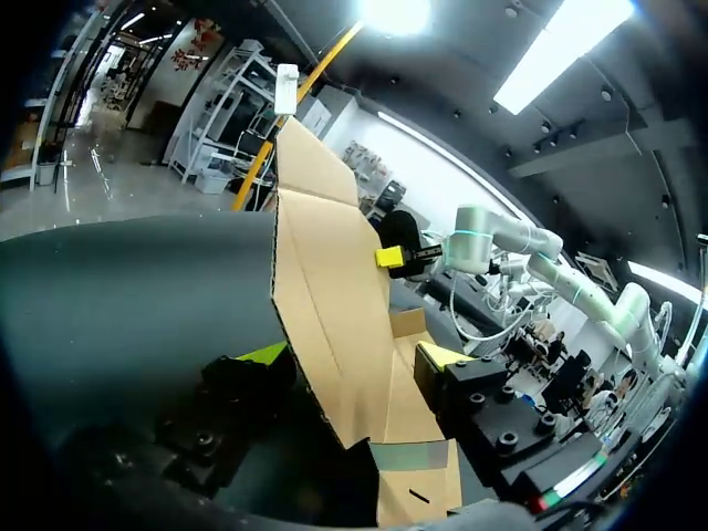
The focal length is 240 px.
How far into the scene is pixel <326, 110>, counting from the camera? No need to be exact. I'd say 3.7 m.
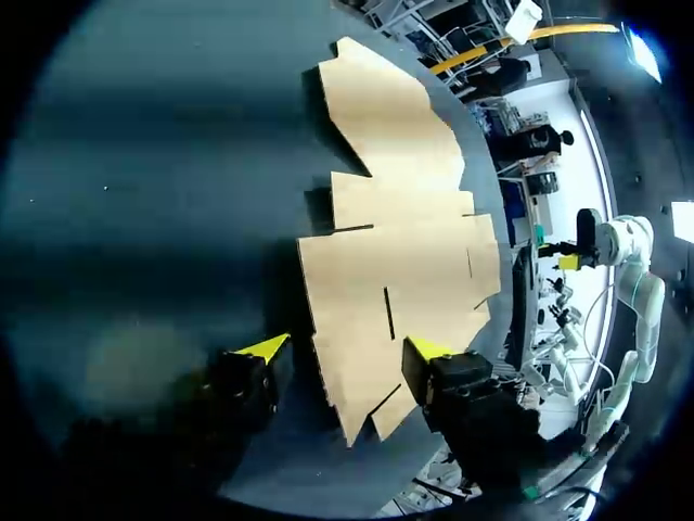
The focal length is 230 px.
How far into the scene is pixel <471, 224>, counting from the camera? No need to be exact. I'd say 0.3 m.
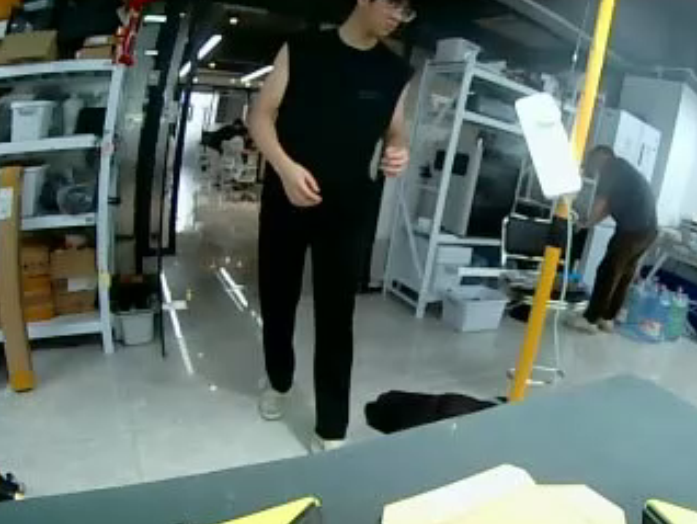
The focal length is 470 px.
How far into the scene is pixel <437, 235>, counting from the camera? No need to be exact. I'd say 3.0 m.
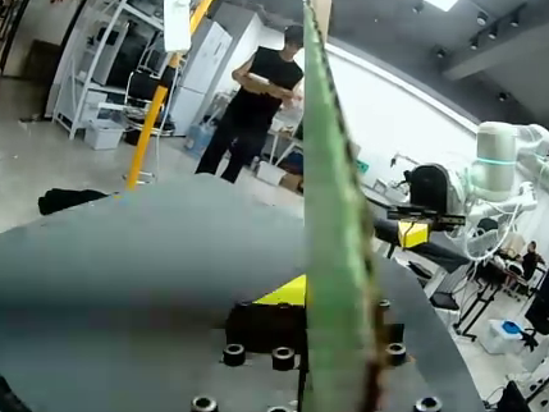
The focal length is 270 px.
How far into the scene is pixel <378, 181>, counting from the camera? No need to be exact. I'd say 4.6 m.
